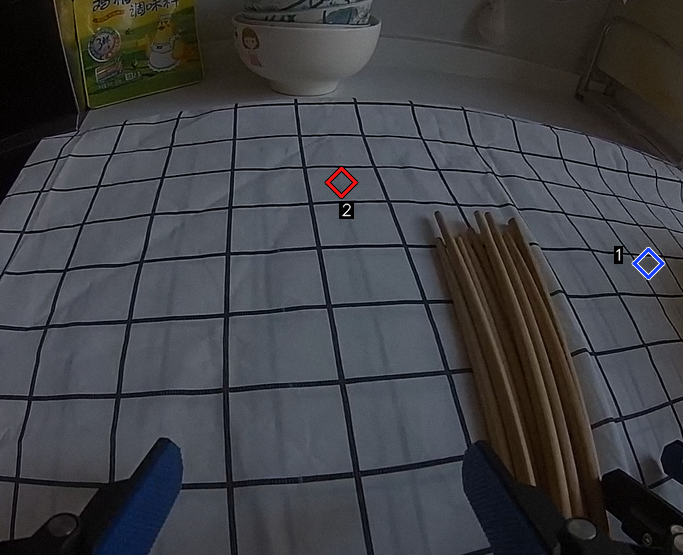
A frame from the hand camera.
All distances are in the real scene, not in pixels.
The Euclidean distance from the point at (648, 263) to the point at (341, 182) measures 9.5 in.
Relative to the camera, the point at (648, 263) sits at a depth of 9.8 in.
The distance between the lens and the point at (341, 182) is 10.0 in.
